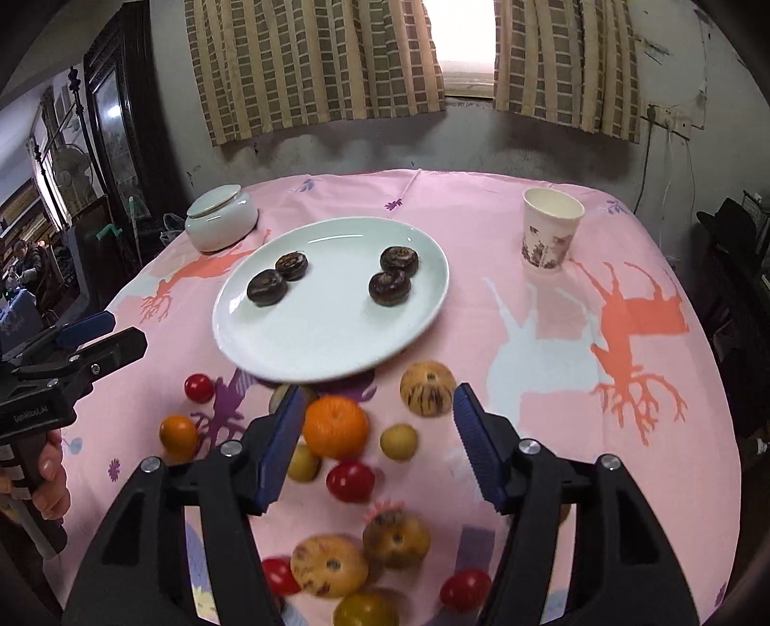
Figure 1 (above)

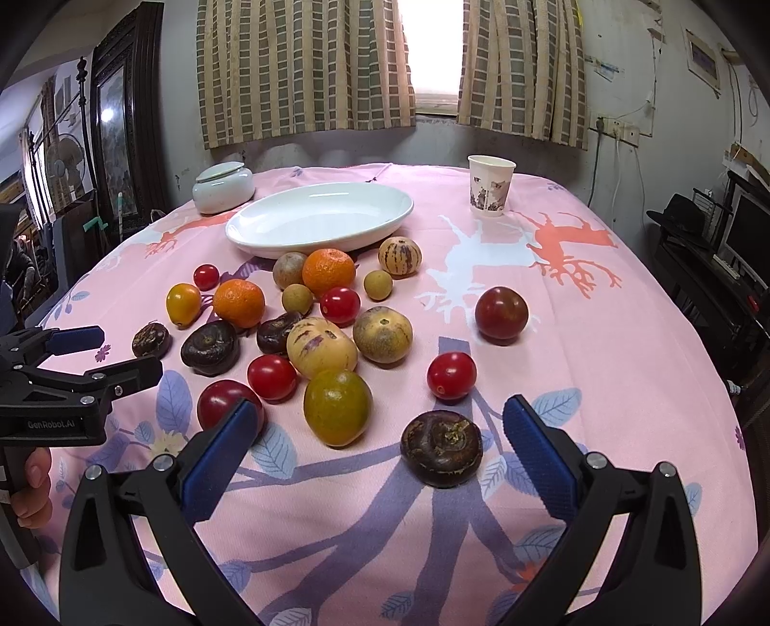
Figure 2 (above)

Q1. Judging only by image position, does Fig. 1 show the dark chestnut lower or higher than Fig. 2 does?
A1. higher

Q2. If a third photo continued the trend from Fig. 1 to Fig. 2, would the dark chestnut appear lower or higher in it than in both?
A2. lower

